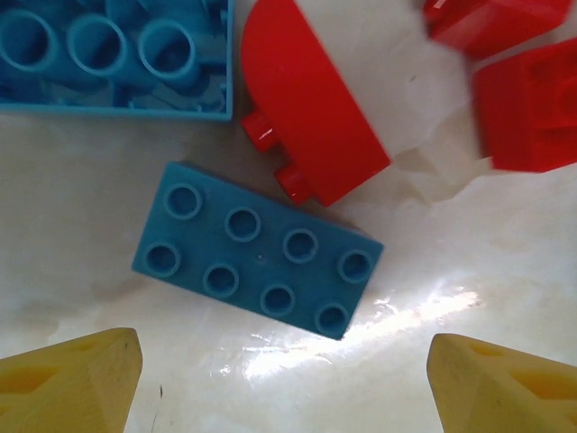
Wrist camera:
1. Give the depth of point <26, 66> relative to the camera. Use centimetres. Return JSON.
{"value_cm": 8.1}
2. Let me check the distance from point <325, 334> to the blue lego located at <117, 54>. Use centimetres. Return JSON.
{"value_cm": 9.1}
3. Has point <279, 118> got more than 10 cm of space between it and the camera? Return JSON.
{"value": false}
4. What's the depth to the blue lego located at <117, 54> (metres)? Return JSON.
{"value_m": 0.088}
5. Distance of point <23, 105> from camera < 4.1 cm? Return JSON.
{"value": false}
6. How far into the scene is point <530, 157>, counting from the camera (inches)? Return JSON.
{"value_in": 3.8}
